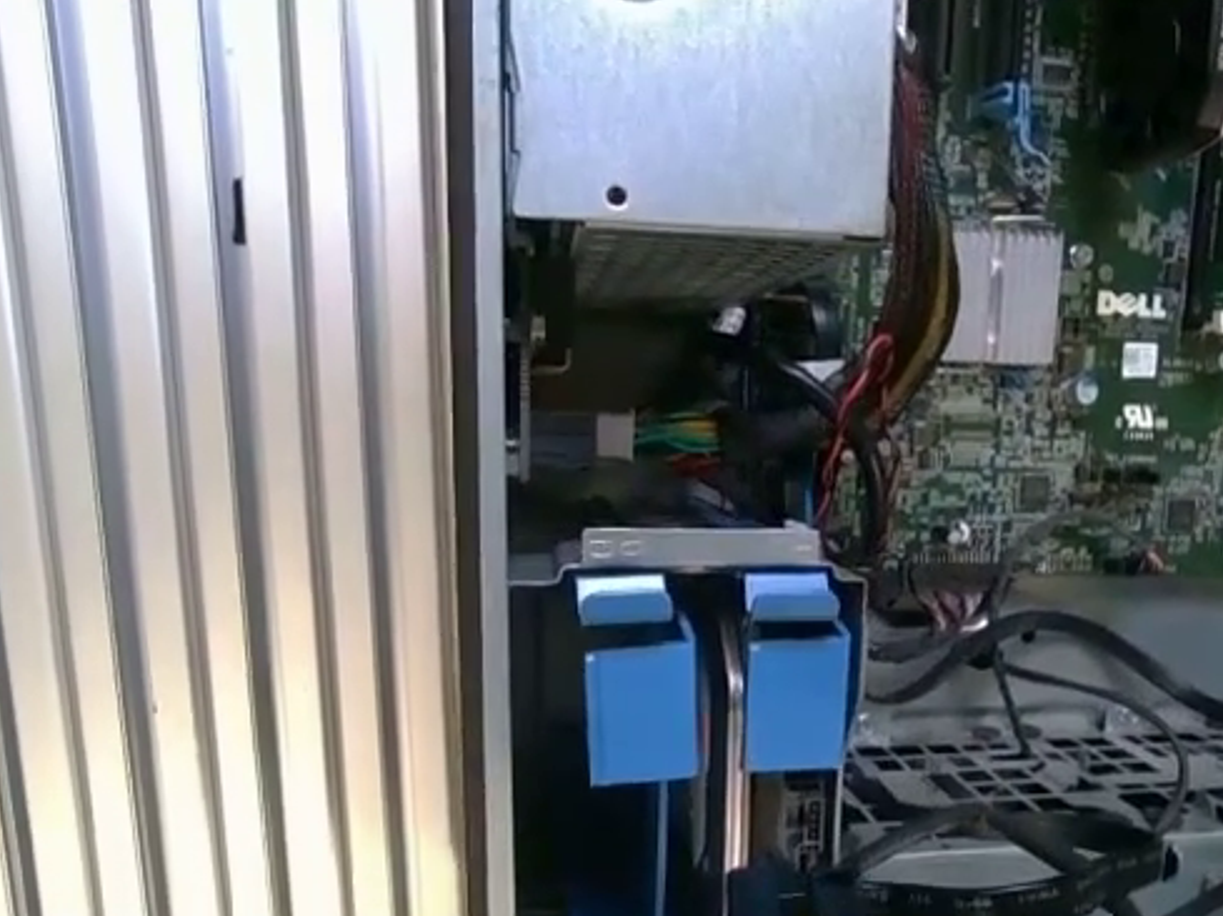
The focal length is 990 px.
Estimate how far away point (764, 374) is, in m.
0.259
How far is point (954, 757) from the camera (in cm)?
33.8
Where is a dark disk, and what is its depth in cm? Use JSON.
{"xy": [731, 747], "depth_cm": 19.3}
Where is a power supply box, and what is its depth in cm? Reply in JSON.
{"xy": [701, 106], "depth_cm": 15.6}
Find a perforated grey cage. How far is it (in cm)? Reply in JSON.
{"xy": [1039, 772], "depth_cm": 32.4}
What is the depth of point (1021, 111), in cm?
29.9
